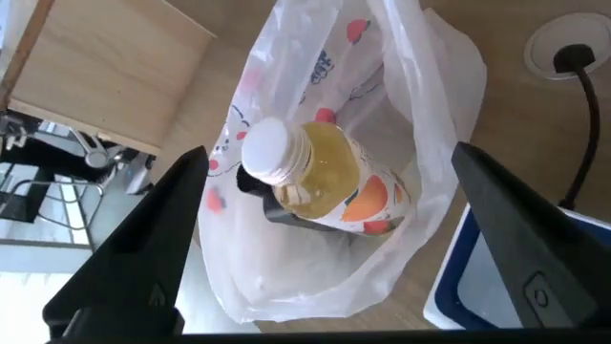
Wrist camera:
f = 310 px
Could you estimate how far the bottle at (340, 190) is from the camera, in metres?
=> It's 0.213 metres away.
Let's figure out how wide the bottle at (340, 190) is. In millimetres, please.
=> 66 millimetres
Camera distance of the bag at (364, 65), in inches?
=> It's about 13.7 inches away.
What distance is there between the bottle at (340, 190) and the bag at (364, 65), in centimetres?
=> It's about 19.2 centimetres.
